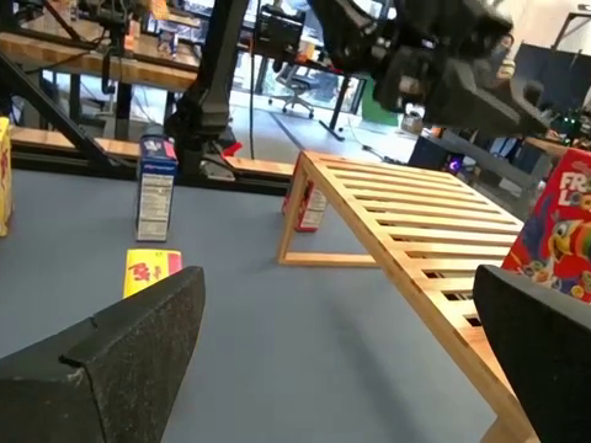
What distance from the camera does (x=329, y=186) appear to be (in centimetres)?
44.6

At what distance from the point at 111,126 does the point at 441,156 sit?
2588mm

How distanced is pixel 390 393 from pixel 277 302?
170mm

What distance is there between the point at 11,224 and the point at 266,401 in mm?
390

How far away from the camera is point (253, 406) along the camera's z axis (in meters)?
0.365

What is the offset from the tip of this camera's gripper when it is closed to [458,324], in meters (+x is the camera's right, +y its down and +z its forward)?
(0.095, 0.051, 0.156)

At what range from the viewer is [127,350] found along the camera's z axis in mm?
71

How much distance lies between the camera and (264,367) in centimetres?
40.8

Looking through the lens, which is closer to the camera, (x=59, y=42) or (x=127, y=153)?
(x=127, y=153)

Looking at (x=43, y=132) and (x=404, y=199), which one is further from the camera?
(x=43, y=132)

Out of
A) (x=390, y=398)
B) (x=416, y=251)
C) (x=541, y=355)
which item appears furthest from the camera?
(x=390, y=398)

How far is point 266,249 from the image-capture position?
1.994ft

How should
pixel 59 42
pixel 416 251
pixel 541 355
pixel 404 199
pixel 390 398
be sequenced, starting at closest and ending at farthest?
1. pixel 541 355
2. pixel 416 251
3. pixel 390 398
4. pixel 404 199
5. pixel 59 42

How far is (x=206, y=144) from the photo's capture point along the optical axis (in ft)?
2.392

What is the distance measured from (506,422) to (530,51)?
4333 millimetres

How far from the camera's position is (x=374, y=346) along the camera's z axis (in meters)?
0.476

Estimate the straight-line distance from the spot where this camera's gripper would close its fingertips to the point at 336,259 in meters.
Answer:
0.511

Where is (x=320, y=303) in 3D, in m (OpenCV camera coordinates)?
(0.033, 0.106, 0.523)

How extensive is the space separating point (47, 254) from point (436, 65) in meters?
0.469

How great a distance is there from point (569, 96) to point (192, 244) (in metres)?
3.833

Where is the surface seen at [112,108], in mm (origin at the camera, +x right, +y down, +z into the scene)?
(-1248, -770, 2775)

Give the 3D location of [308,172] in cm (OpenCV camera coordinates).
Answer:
(1.6, -6.1, 50.1)

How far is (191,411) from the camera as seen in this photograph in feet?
1.137

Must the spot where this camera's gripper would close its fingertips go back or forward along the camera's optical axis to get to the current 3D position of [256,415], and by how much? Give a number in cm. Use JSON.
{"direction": "forward", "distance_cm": 25.0}

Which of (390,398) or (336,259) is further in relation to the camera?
(336,259)

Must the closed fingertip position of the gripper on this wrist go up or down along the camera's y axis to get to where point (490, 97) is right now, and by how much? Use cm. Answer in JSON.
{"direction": "up", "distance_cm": 12.4}

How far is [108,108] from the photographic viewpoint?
2.774 m
